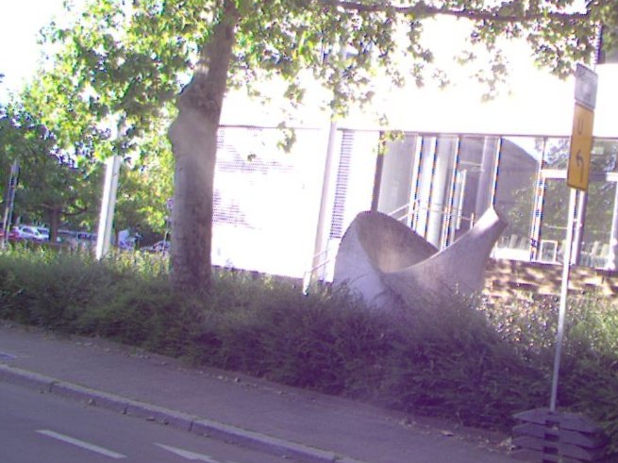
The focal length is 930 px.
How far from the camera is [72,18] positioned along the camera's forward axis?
57.2 feet

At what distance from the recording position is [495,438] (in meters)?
9.01

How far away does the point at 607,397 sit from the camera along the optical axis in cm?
827

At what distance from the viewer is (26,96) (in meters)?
51.1

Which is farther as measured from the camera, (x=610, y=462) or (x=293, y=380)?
(x=293, y=380)

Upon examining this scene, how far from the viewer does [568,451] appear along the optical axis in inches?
316

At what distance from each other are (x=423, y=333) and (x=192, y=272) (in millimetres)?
4206

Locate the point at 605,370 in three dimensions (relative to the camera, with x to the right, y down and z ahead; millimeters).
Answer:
(2799, 1260, 8509)

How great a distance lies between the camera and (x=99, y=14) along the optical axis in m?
17.4

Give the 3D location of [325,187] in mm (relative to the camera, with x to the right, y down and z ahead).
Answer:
(419, -995, 22221)

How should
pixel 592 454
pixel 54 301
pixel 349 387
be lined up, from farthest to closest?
1. pixel 54 301
2. pixel 349 387
3. pixel 592 454

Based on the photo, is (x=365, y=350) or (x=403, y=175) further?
(x=403, y=175)

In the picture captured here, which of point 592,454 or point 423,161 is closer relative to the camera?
point 592,454

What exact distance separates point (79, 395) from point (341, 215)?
17.4 meters

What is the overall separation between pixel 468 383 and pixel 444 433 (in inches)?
21.1

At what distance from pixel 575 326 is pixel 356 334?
2.46 meters

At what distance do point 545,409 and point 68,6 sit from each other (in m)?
12.7

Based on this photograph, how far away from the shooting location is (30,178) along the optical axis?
5259cm

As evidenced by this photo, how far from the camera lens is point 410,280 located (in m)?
10.9

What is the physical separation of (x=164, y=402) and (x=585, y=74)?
5176 millimetres

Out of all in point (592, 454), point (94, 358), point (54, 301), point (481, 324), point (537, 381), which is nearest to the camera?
point (592, 454)

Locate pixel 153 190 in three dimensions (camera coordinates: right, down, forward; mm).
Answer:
(-9455, -2365, 59237)

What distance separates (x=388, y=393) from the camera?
32.3 feet
